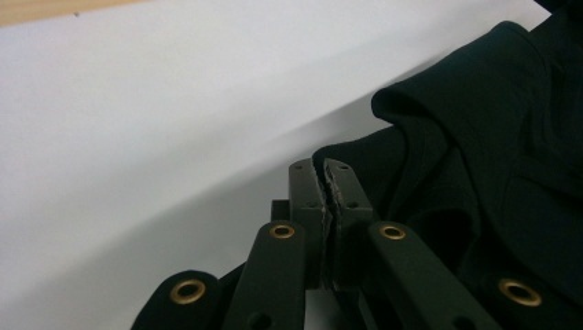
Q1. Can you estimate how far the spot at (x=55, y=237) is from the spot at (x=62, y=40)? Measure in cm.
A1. 14.3 cm.

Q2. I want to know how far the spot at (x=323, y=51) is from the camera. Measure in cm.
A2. 27.5 cm.

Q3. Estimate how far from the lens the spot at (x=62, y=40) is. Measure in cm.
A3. 20.8 cm.

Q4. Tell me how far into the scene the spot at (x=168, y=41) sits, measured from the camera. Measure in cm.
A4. 23.2 cm.

